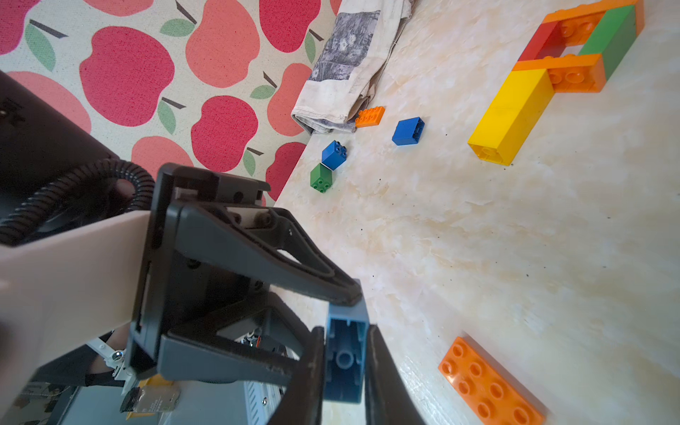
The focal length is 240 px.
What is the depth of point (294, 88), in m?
0.67
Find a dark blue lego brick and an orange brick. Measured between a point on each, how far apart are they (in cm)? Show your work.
Dark blue lego brick: at (409, 127), depth ≈ 34.4 cm
Orange brick: at (574, 73), depth ≈ 20.1 cm
Difference in the image plane ≈ 9.9 cm
Depth difference = 34.4 − 20.1 = 14.3 cm
Distance = √(difference in the image plane² + depth difference²) = √(9.9² + 14.3²) = 17.4 cm
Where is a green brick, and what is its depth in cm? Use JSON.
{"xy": [612, 37], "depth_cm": 18.5}
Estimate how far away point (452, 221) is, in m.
0.26
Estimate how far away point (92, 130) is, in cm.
51.2
